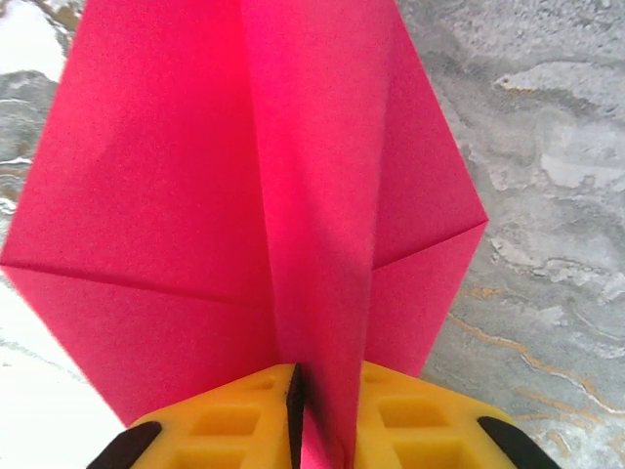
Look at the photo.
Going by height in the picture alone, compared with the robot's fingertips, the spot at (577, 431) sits lower.
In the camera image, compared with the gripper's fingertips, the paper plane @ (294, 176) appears higher.
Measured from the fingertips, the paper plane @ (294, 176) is 2 in away.
